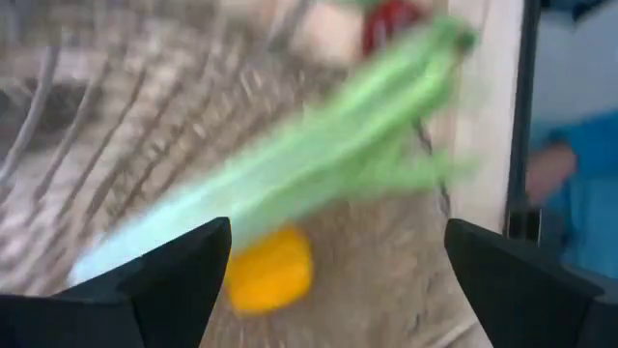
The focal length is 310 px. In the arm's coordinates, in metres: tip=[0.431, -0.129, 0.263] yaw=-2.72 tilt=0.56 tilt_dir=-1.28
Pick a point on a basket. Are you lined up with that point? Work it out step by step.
Basket: pixel (170, 85)
Going straight down, the gripper lands at: (304, 239)
Error right in the picture ≈ -0.158 m
Error up in the picture ≈ 0.177 m
Picture right, in the arm's axes = (cos(yaw), sin(yaw)) = (cos(-2.72), sin(-2.72)) = (-0.912, -0.409)
Picture up, in the arm's axes = (-sin(yaw), cos(yaw)) = (0.409, -0.912)
Move = error right × picture right + error up × picture up = -0.158 × (-0.912, -0.409) + 0.177 × (0.409, -0.912) = (0.216, -0.097) m
New position = tip + move = (0.431, -0.129) + (0.216, -0.097) = (0.647, -0.226) m
Distance to move = √(0.216² + (-0.097)²) = 0.237 m
Lined up (within 0.02 m)? 0.237 ≥ 0.02, so no
